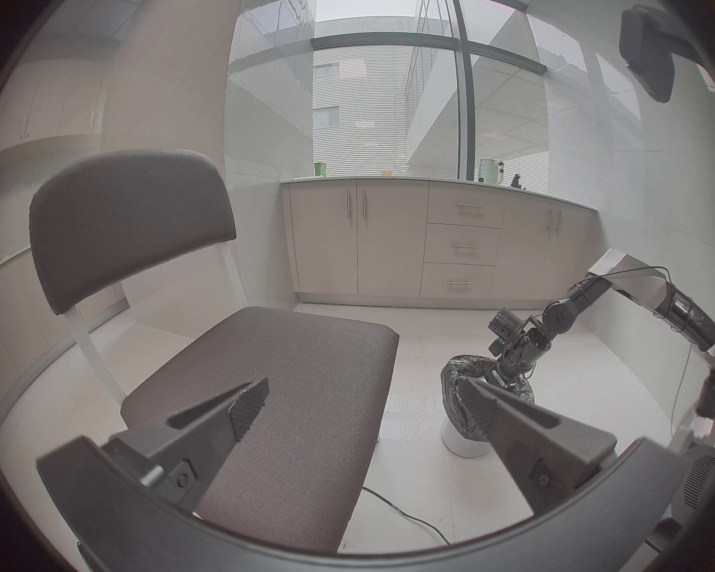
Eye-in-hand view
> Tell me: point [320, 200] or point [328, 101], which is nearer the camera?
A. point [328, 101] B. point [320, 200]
B
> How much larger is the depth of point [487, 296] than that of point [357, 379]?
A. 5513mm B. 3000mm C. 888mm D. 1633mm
C
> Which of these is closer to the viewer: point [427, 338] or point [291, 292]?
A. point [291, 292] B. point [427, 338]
B
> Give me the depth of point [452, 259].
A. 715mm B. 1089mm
B
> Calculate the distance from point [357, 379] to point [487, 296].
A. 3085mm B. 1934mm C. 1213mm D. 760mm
C
